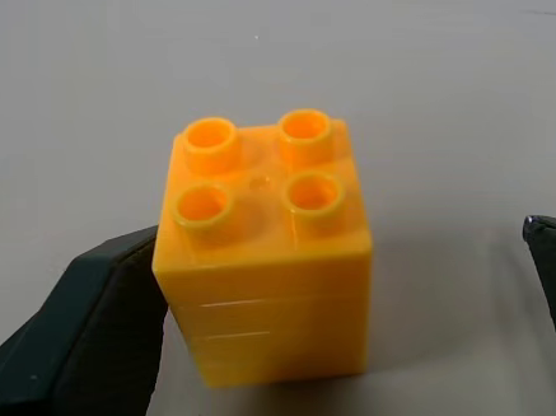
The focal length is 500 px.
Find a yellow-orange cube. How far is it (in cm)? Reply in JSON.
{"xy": [264, 246], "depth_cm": 7.1}
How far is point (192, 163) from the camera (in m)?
0.08
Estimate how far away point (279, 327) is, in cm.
8.1
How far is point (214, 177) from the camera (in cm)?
8.1
